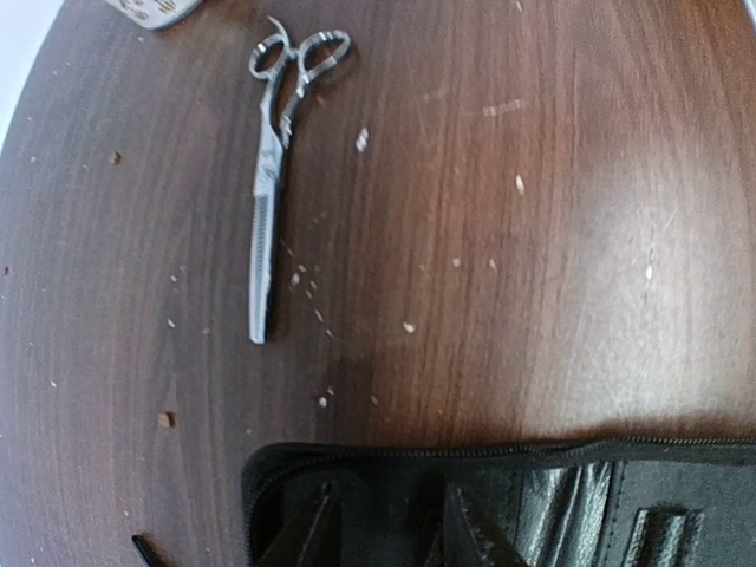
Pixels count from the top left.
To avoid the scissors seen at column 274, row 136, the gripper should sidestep right.
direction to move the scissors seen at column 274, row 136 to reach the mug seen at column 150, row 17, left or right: left
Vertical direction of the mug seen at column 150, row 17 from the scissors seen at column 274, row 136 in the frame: up
